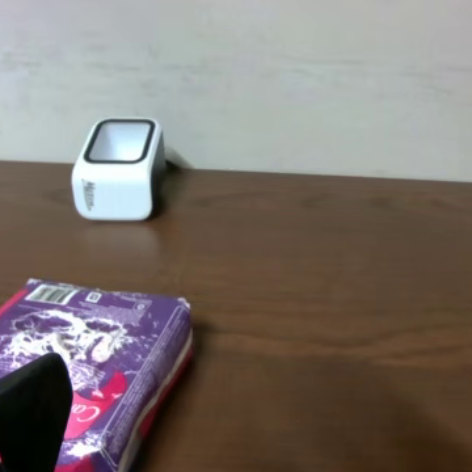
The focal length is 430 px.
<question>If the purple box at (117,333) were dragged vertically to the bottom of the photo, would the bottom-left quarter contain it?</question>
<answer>yes</answer>
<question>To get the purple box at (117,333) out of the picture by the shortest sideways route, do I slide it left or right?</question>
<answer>left</answer>
